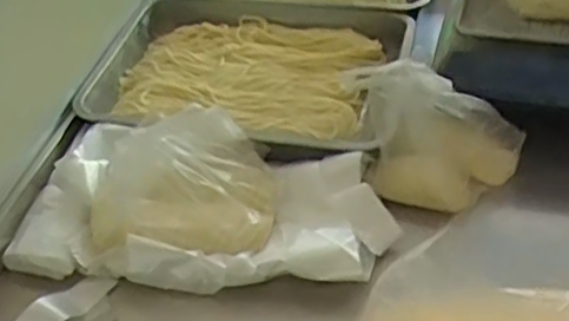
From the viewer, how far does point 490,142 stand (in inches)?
30.85

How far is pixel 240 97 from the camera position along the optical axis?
86.4 centimetres

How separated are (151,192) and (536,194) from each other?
528 mm

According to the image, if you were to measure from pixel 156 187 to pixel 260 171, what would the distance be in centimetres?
13.7

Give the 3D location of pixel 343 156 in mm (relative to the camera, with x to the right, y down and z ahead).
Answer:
(62, -4, 764)

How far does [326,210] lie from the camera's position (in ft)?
2.48

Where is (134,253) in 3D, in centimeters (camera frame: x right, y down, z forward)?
(-14.8, 9.2, 71.0)

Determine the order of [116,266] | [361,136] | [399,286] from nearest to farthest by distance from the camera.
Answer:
1. [399,286]
2. [116,266]
3. [361,136]

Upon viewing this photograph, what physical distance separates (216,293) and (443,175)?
27.7cm

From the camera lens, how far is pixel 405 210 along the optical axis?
79.8 centimetres

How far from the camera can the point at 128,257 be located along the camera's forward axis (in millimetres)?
711

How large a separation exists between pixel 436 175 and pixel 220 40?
35.6 cm

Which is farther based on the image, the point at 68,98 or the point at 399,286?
the point at 68,98

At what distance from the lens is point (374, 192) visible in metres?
0.76

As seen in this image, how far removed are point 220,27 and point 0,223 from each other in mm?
404

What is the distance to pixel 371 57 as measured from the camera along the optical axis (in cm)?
94.1

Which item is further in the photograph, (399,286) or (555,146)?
(555,146)

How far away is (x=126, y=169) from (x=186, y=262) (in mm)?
108

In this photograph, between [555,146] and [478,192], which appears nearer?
[478,192]

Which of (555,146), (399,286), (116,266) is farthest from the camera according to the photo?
(555,146)

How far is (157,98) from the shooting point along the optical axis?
2.815ft

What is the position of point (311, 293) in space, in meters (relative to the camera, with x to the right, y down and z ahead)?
(0.027, 0.133, 0.720)

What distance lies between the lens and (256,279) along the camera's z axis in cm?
70.9
